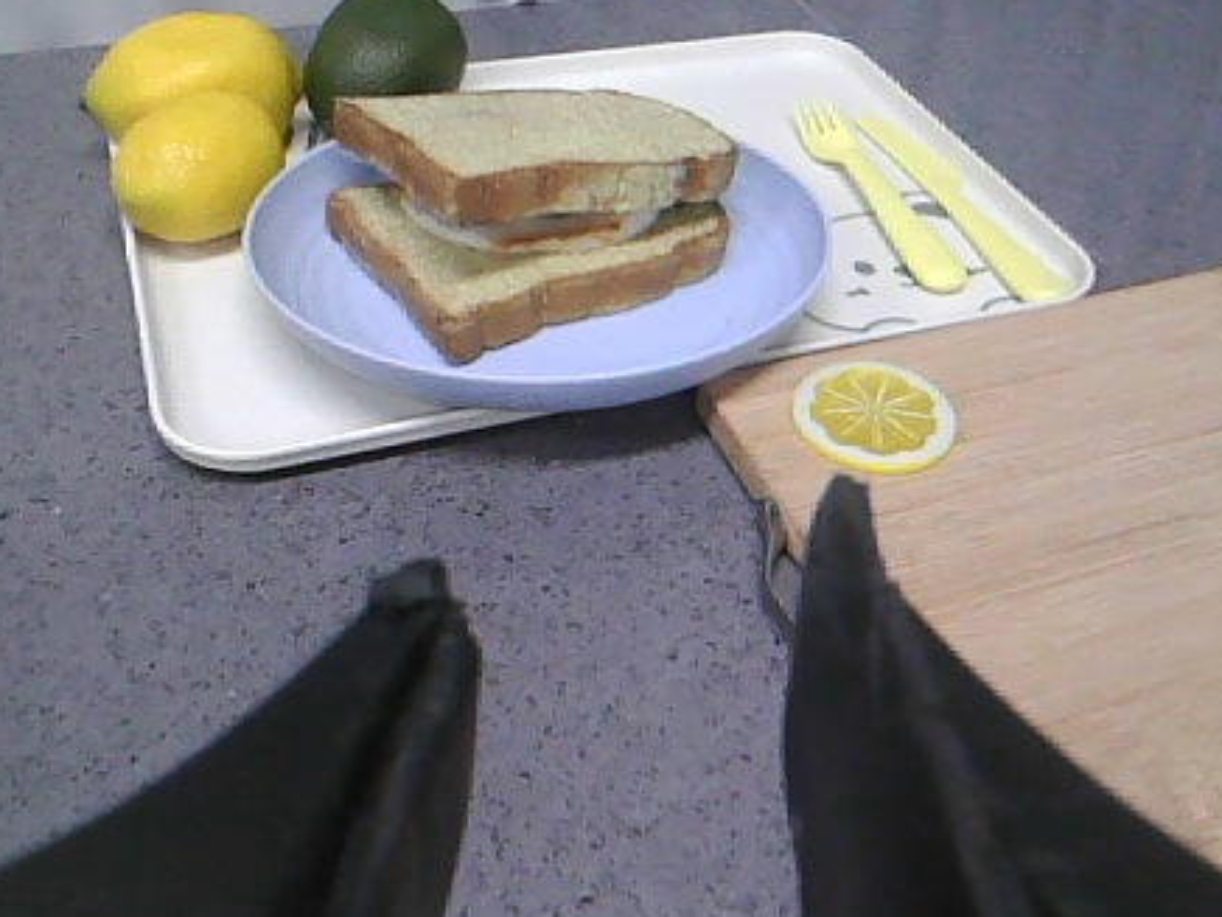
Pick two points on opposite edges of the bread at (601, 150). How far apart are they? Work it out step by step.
True span: about 14.0 cm
Opposite edges: (375, 162), (734, 144)
Span in pixels = sqrt((734 - 375)^2 + (162 - 144)^2) = 359 px
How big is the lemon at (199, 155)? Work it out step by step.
True span: about 6.6 cm
Opposite edges: (148, 231), (239, 97)
Span in pixels = sqrt((239 - 148)^2 + (231 - 97)^2) = 162 px
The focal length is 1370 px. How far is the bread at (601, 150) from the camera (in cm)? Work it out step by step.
Distance = focal length * true span / span in pixels = 1370 * 14.0 / 359 = 53.4 cm
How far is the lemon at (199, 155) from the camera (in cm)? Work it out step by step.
Distance = focal length * true span / span in pixels = 1370 * 6.6 / 162 = 55.8 cm
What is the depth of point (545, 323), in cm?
50.8
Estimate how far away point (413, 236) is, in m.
0.524
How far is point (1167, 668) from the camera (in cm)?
39.9
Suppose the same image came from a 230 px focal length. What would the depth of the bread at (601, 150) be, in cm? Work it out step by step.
Distance = focal length * true span / span in pixels = 230 * 14.0 / 359 = 9.0 cm
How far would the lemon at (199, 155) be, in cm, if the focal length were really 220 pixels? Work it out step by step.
Distance = focal length * true span / span in pixels = 220 * 6.6 / 162 = 9.0 cm
